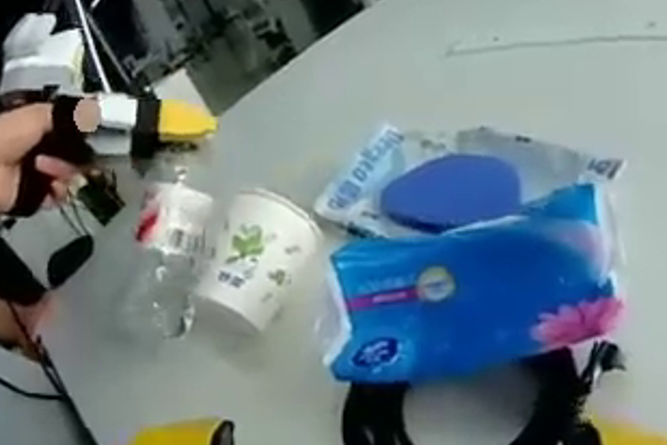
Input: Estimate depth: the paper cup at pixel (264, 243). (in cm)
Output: About 27.7 cm from the camera.
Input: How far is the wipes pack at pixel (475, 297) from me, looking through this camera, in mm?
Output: Approximately 196 mm.
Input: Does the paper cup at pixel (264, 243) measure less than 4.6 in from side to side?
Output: yes
